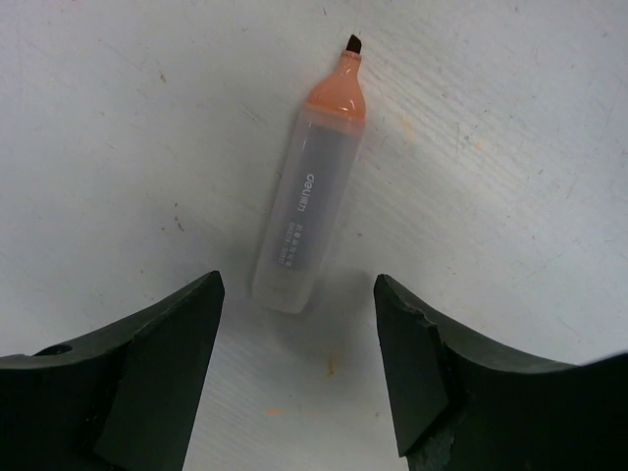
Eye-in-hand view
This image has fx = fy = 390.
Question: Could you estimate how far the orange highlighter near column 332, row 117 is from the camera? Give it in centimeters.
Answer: The orange highlighter near column 332, row 117 sits about 13.1 cm away.

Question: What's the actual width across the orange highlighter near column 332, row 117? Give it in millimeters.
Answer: My estimate is 23 mm.

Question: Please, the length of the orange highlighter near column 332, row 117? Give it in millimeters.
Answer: About 104 mm, I think.

